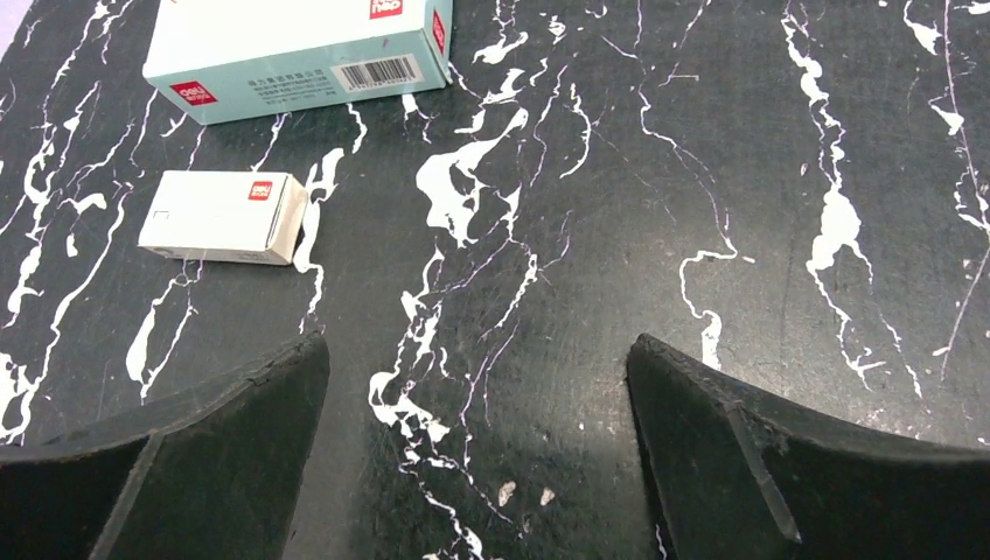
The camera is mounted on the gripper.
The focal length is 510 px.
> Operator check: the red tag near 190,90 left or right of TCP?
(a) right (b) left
b
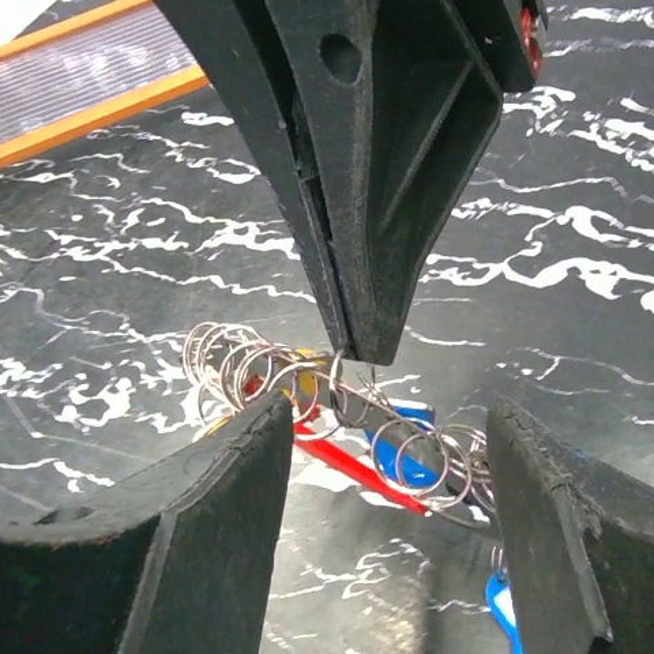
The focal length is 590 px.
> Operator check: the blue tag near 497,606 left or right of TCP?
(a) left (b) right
b
